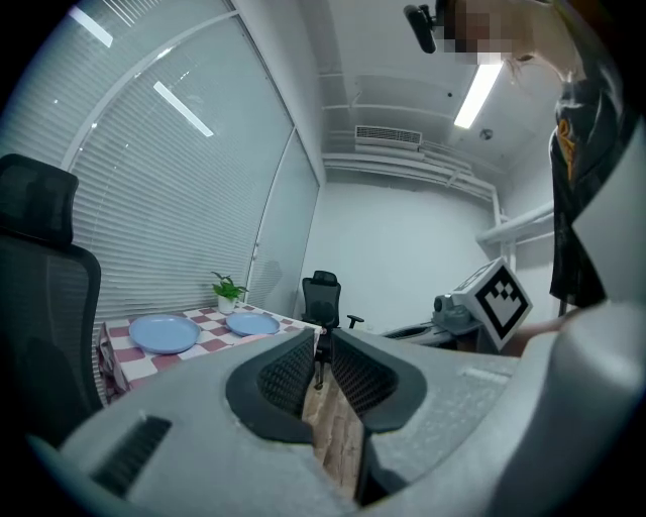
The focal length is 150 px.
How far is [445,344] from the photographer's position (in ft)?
0.34

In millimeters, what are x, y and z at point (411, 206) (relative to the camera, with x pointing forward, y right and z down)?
(2191, 1414, -800)

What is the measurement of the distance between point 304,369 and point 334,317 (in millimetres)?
1902

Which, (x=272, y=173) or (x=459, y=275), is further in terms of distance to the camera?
(x=459, y=275)

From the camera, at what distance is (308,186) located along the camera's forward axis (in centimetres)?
192.8

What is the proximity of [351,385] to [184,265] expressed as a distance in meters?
0.87

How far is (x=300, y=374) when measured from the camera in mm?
83

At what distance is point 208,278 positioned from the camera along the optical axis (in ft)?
2.46

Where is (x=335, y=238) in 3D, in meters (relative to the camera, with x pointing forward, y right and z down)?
(2.257, 0.182, -0.259)

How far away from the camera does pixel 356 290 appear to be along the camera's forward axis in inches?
82.46

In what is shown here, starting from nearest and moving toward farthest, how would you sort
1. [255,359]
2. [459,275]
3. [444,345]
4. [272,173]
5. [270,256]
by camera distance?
1. [255,359]
2. [444,345]
3. [272,173]
4. [270,256]
5. [459,275]

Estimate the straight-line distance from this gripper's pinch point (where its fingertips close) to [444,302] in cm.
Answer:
14.1

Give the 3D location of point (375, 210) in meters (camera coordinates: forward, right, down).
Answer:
(2.258, 0.822, -0.714)

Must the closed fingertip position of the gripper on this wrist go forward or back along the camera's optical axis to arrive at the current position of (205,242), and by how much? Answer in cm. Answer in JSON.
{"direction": "forward", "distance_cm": 58.9}

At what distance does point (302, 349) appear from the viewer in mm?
88

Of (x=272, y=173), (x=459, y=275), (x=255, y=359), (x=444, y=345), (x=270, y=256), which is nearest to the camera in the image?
(x=255, y=359)

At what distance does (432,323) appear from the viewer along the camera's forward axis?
0.16 metres

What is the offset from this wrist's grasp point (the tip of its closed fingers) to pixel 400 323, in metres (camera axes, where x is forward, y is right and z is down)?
(1.820, 1.084, 0.910)

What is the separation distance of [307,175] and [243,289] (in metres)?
1.61

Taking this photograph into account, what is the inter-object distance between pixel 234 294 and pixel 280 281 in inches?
34.07

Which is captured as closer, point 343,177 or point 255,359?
point 255,359

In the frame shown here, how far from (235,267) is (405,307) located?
7.005ft

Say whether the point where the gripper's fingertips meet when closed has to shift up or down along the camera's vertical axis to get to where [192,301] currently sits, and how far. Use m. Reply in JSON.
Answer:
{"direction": "down", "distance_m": 0.191}

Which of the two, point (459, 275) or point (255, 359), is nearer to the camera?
point (255, 359)

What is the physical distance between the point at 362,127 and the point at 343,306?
2.47 meters

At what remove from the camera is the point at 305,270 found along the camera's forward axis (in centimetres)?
222.1

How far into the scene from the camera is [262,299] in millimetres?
1314
